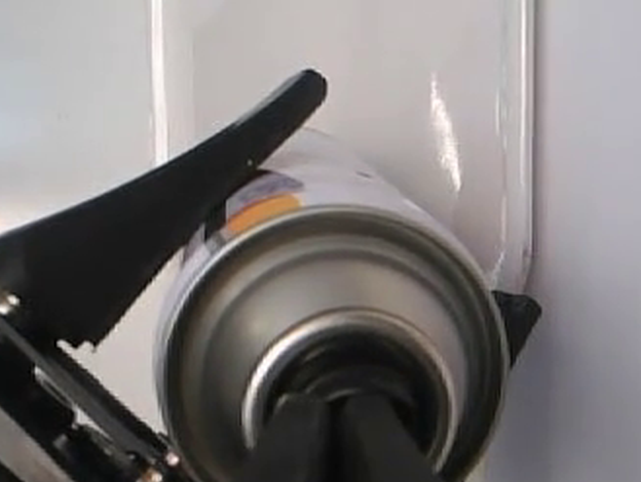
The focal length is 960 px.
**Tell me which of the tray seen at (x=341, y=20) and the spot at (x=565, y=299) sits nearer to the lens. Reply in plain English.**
That's the spot at (x=565, y=299).

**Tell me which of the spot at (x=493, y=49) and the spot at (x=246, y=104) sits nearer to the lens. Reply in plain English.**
That's the spot at (x=493, y=49).

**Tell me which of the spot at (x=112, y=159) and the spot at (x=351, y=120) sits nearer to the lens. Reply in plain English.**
That's the spot at (x=351, y=120).

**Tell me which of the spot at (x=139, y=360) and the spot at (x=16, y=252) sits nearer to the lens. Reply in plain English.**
That's the spot at (x=16, y=252).

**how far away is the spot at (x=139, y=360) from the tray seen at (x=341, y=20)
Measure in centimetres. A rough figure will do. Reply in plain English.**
The distance is about 22 cm.

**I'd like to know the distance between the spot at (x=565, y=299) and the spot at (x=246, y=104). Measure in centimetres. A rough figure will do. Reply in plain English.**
That's roughly 16 cm.

